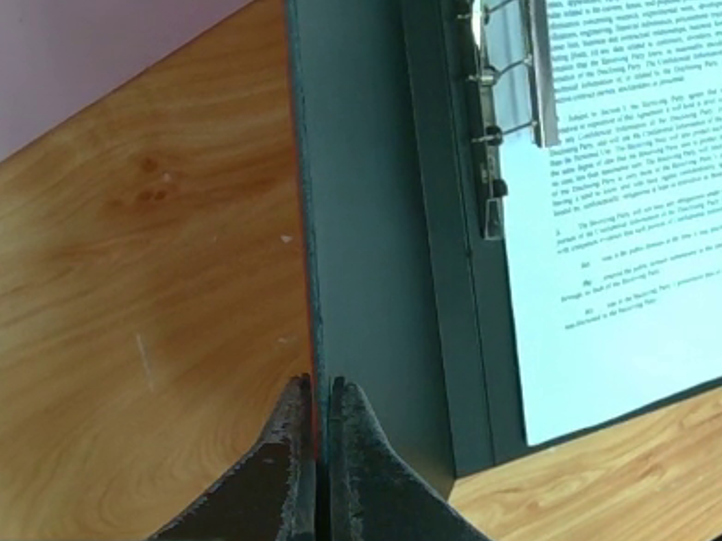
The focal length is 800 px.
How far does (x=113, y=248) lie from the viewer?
11.14 inches

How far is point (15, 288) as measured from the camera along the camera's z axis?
27.1cm

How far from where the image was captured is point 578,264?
0.363 meters

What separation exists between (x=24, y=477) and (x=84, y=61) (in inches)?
5.84

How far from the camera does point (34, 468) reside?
11.07 inches

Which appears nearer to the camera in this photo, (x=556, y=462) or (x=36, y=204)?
(x=36, y=204)

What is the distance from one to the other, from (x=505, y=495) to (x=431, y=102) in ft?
0.594

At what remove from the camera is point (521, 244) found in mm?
349

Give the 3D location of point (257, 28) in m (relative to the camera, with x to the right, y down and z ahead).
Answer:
(-0.038, -0.089, 0.295)

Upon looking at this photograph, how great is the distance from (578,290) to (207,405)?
174mm

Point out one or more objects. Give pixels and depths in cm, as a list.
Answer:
- metal clip [532,56]: 32.9 cm

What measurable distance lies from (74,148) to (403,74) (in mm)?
126

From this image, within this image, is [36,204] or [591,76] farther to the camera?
[591,76]

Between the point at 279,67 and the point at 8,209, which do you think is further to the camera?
the point at 279,67

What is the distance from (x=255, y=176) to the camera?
0.301 meters

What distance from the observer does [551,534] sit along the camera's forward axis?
0.381 meters

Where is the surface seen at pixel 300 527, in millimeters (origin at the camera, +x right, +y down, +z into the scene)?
(-6, 27, 83)

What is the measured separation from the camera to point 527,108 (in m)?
0.337
